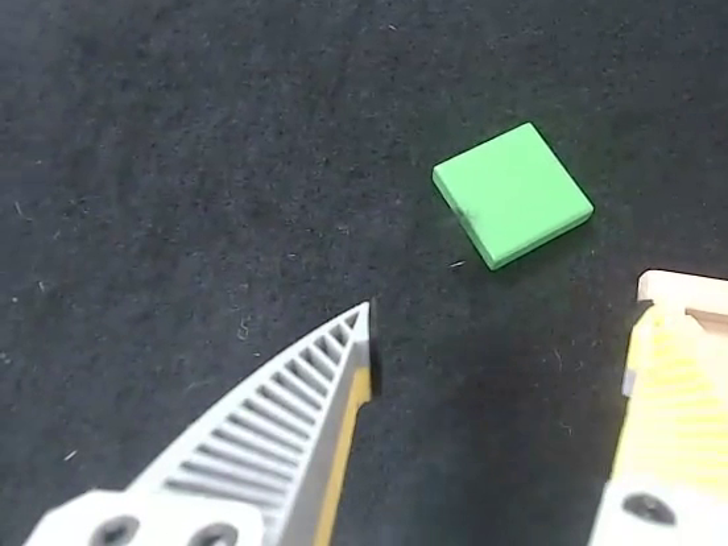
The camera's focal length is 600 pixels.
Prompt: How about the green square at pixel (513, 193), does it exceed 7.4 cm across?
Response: No

